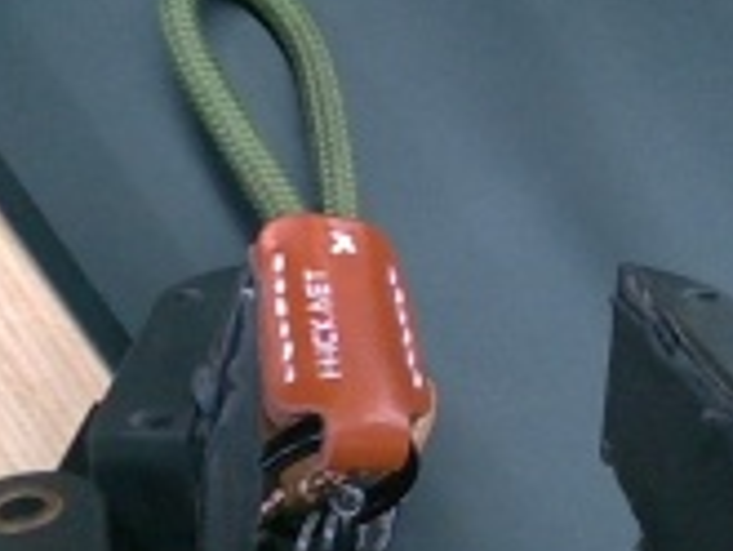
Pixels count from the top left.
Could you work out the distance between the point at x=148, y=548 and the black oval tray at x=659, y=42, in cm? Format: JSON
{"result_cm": 15.7}

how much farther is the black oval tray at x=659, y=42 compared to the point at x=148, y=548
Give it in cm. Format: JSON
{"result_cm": 11.9}

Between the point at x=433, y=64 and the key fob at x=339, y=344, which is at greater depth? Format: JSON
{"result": "point at x=433, y=64"}

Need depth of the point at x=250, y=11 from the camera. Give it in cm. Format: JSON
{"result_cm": 19.1}

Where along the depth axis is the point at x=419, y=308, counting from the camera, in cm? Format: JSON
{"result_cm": 18.6}

